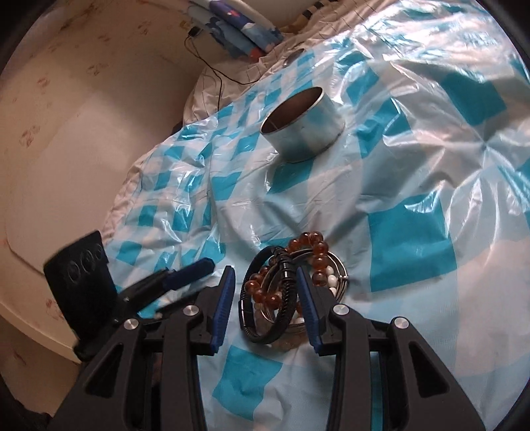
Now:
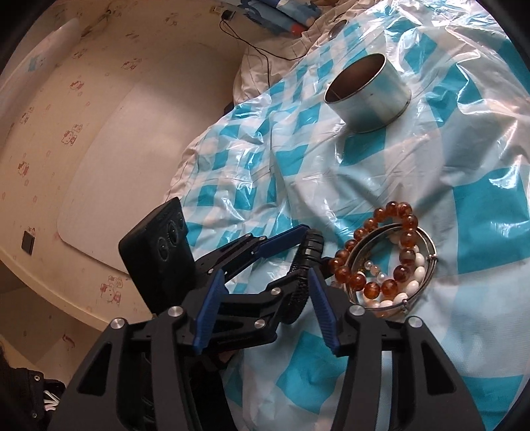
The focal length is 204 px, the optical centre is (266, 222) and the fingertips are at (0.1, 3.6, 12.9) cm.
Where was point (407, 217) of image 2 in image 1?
[318, 243]
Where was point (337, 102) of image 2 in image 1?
[271, 133]
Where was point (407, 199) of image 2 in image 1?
[324, 226]
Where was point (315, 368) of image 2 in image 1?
[245, 379]
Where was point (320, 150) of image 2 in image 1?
[251, 177]
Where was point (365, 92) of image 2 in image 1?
[298, 125]
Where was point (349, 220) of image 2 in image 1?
[272, 244]
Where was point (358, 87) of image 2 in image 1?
[292, 119]
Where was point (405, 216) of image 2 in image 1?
[316, 243]
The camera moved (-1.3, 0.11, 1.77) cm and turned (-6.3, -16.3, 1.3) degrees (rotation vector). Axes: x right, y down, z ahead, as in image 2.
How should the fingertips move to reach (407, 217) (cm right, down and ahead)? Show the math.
Match in image 1: (318, 243)
Lens distortion: too large to triangulate
Depth ≈ 11.3 cm
Right of the camera ≈ 9.5 cm
Down from the camera ≈ -0.4 cm
From the fingertips = (right, down, depth) − fingertips = (9.5, -0.4, 11.3) − (0.1, 3.6, 12.9) = (9.4, -4.0, -1.6) cm
Would the fingertips close on that exact spot? no
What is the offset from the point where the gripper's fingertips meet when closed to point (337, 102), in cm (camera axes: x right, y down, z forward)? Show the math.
Match in image 1: (271, 133)
Lens distortion: too large to triangulate
Depth ≈ 17.4 cm
Right of the camera ≈ 7.4 cm
Down from the camera ≈ -12.3 cm
From the fingertips = (right, down, depth) − fingertips = (7.4, -12.3, 17.4) − (0.1, 3.6, 12.9) = (7.3, -15.9, 4.5) cm
Would the fingertips close on that exact spot? no
